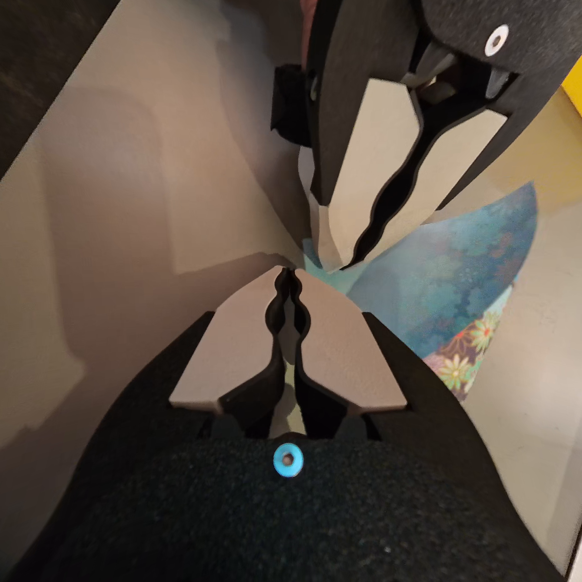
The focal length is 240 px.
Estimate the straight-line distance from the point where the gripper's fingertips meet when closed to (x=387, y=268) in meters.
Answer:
0.07

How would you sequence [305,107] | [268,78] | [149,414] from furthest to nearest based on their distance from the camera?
[268,78], [305,107], [149,414]

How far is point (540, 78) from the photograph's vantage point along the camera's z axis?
0.270 ft

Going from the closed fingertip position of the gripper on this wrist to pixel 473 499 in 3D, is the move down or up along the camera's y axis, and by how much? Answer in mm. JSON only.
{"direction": "down", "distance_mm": 51}

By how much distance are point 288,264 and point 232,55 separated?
0.12 meters

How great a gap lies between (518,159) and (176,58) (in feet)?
0.88

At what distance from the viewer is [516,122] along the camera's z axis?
9.3 cm

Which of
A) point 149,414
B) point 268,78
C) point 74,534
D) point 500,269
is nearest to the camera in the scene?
point 74,534

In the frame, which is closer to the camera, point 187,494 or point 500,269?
point 187,494

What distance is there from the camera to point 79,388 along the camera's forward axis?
0.12 metres

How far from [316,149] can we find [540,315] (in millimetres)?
278

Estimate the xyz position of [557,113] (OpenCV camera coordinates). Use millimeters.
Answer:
(246, -163, 225)

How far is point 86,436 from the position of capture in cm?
11.7

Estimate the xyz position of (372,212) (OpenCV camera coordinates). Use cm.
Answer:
(3.6, -3.4, 10.6)

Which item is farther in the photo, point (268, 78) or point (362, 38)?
point (268, 78)

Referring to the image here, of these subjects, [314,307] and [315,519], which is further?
[314,307]

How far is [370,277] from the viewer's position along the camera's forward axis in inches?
6.56

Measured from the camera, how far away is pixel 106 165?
0.12m

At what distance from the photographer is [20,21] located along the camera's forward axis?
0.336ft

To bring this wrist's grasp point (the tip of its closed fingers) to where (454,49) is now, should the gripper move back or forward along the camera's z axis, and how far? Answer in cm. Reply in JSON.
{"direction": "back", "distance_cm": 7.6}

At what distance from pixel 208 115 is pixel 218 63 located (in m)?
0.03

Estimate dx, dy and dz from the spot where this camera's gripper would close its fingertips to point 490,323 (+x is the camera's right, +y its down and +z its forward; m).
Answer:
(0.167, 0.038, 0.060)

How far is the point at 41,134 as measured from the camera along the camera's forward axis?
0.352 ft

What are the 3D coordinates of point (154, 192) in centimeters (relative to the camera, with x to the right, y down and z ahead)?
(-6.9, -4.9, 12.3)

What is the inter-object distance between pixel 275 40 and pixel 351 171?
116 millimetres

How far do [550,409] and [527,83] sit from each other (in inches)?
11.84

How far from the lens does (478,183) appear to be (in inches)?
7.72
